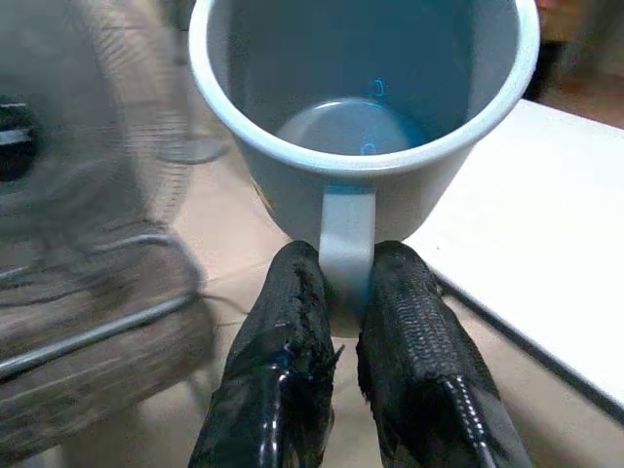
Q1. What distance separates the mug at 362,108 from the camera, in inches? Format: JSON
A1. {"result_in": 6.3}

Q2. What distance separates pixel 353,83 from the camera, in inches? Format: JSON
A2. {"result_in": 6.1}

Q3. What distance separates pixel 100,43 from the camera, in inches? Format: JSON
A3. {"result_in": 17.2}

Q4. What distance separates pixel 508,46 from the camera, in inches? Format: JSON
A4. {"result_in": 3.5}

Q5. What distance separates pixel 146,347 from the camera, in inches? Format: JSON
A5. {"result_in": 23.2}

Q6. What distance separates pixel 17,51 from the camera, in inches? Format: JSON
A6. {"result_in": 15.9}

